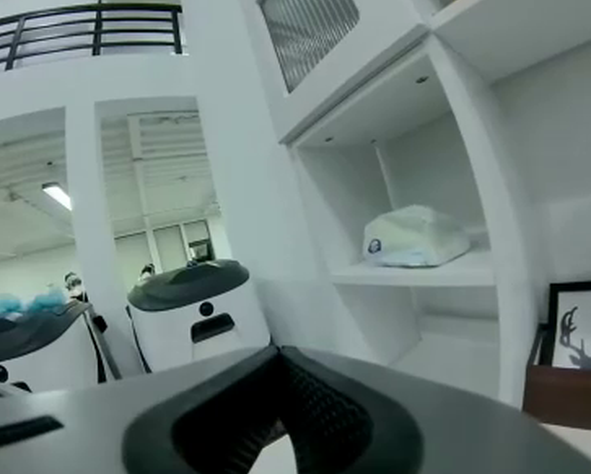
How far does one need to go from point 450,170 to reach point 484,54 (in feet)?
0.740

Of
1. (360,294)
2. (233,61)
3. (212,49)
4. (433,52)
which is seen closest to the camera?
(433,52)

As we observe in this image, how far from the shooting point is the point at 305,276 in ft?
3.144

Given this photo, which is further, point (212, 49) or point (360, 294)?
point (212, 49)

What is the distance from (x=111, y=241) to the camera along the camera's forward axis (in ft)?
4.479

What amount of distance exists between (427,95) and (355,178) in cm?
21.0

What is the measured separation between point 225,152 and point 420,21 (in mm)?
1376

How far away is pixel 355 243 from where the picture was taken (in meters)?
0.459

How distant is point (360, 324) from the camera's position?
0.440 metres

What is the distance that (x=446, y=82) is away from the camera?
0.198 metres

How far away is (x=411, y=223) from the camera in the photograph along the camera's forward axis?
12.27 inches

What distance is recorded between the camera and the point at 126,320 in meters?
1.315

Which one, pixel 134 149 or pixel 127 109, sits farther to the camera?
pixel 134 149

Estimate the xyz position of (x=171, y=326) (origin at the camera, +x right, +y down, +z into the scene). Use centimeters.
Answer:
(-43.5, 32.0, 78.6)

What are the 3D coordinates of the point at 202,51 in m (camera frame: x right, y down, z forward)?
(-0.650, -1.321, 1.427)

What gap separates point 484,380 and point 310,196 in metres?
0.443

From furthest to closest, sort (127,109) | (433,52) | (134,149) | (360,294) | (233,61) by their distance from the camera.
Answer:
(134,149) → (127,109) → (233,61) → (360,294) → (433,52)

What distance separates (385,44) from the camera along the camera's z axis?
218 mm

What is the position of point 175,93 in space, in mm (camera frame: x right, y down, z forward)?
(-940, -1128, 1642)

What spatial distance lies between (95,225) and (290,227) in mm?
1290

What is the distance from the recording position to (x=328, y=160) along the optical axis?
445 millimetres

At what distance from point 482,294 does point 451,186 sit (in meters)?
0.219

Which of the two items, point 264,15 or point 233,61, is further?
point 233,61
